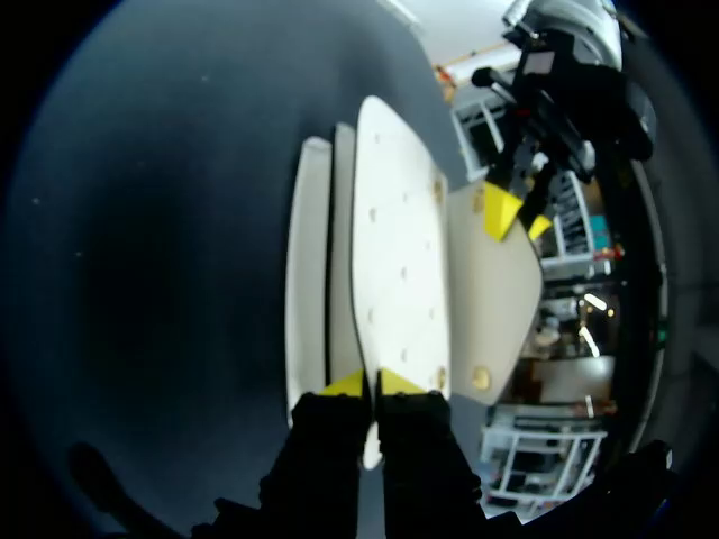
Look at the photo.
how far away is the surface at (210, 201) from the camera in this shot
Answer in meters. 0.102
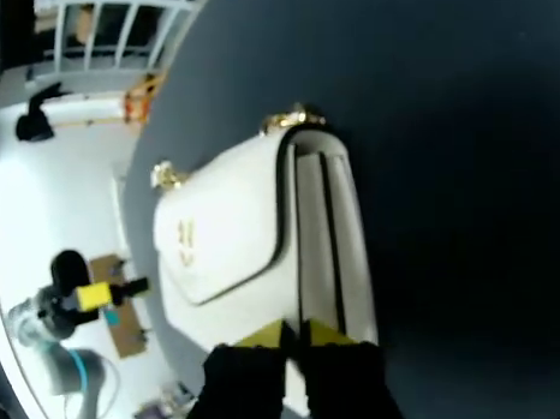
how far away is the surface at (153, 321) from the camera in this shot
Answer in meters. 0.761
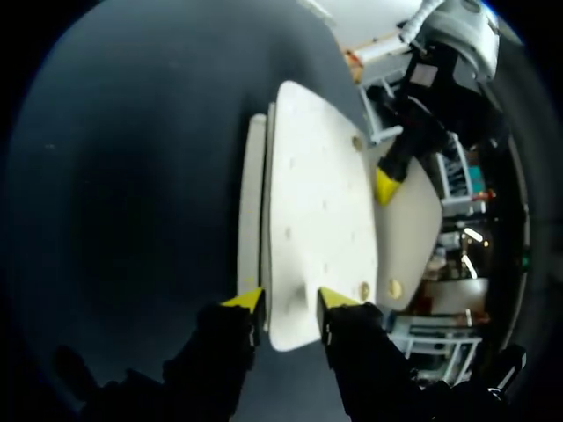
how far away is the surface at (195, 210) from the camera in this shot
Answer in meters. 0.128
